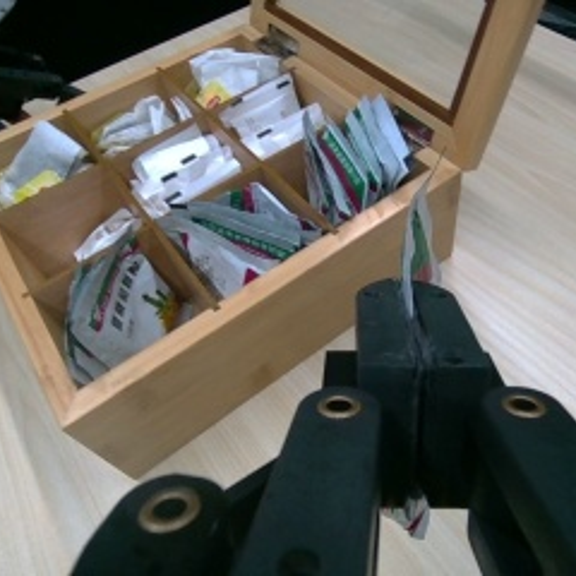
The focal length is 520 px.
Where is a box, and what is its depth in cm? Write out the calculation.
Pixel: (140, 411)
Opposite edges: (18, 327), (510, 81)
Apparent span = sqrt((510 - 18)^2 + (327 - 81)^2) = 550 px
Actual span: about 26.6 cm
Distance = focal length * actual span / apparent span = 520 * 26.6 / 550 = 25.1 cm
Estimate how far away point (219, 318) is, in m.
0.239
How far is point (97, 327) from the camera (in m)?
0.239
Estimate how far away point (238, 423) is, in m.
0.287
